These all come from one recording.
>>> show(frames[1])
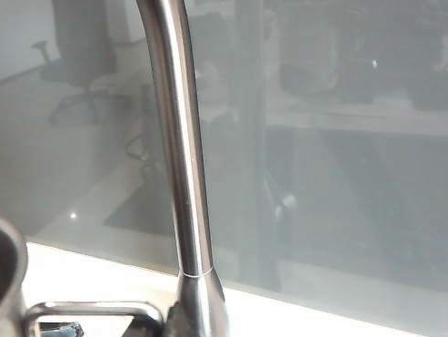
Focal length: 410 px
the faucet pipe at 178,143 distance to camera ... 243 millimeters.
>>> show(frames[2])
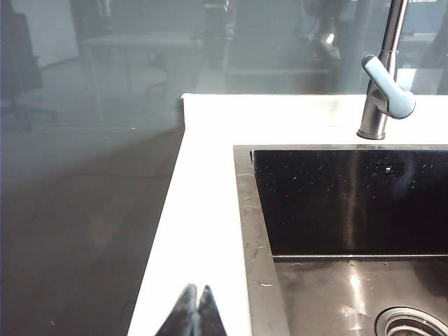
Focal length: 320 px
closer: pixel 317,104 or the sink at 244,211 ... The sink at 244,211.
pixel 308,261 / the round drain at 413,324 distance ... 175 millimeters.
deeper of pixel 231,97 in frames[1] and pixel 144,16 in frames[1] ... Pixel 231,97 in frames[1].
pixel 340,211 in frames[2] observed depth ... 533 millimeters.
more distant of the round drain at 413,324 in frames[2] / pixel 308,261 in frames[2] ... Pixel 308,261 in frames[2].
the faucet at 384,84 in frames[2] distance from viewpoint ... 452 millimeters.
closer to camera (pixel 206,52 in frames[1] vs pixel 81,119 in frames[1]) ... Pixel 206,52 in frames[1].
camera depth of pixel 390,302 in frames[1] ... 340 millimeters.
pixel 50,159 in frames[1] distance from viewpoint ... 397 millimeters.
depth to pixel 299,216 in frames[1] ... 331 millimeters.
